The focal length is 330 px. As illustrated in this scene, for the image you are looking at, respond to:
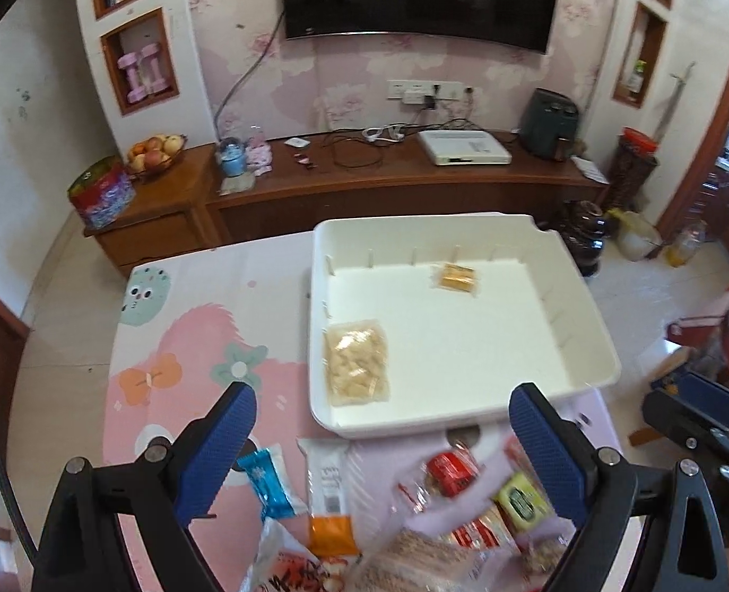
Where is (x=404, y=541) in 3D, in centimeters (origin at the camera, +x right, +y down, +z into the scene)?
(3.2, 21.2, 22.2)

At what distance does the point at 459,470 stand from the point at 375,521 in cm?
9.9

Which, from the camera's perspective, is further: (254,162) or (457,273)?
(254,162)

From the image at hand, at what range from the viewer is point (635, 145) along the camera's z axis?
40.09 inches

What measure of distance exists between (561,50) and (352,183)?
1.212 m

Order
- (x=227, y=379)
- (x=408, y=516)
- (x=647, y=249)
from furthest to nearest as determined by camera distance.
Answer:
(x=647, y=249), (x=227, y=379), (x=408, y=516)

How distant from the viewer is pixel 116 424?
1.038 feet

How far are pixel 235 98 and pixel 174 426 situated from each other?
1265mm

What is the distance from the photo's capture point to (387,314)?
1.333 ft

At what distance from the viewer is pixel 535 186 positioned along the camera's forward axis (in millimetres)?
1178

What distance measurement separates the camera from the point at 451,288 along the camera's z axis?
1.399 feet

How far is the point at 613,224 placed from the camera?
4.442 ft

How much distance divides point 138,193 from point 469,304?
1144 millimetres

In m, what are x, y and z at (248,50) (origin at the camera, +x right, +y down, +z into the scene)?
(-0.456, -0.933, 0.928)

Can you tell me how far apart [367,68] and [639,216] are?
64.21 inches

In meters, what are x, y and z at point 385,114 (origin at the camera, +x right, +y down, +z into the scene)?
(0.086, -0.789, 1.261)

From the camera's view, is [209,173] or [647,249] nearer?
[209,173]

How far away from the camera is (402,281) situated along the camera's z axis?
43.4 centimetres

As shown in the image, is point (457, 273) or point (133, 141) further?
point (133, 141)

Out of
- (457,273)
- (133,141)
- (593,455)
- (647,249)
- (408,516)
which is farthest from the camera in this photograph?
(647,249)

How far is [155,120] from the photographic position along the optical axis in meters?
0.965

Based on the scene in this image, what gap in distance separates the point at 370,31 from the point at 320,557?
4.538 ft

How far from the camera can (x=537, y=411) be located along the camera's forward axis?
0.274 feet
